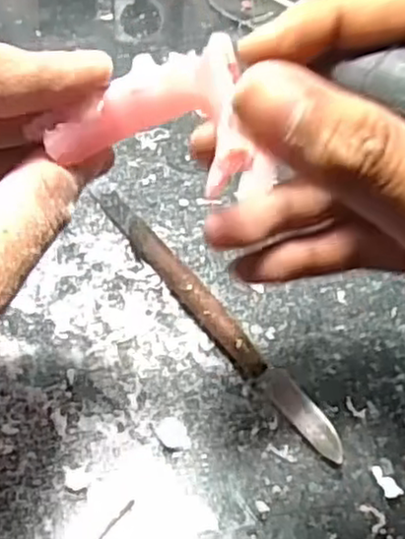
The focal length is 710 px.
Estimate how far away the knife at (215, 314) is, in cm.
28.4
